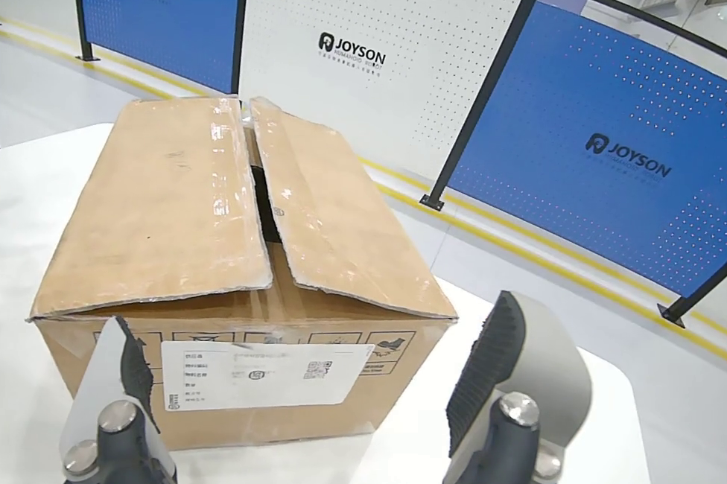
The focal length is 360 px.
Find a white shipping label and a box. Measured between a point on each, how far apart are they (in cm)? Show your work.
White shipping label: pixel (203, 376), depth ≈ 23.7 cm
Box: pixel (183, 239), depth ≈ 22.5 cm
Offset in the image plane ≈ 8.9 cm
Depth offset = 23.7 - 22.5 = 1.2 cm
Distance = √(offset in the image plane² + depth offset²) = √(8.9² + 1.2²) = 9.0 cm
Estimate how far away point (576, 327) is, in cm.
164.2
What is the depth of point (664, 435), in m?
1.29
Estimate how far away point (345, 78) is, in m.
2.03
